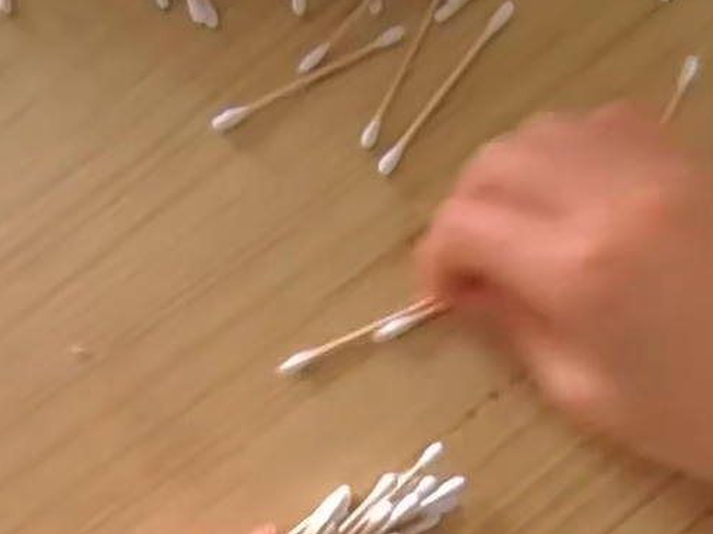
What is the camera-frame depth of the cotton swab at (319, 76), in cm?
32.8
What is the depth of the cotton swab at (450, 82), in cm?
32.4
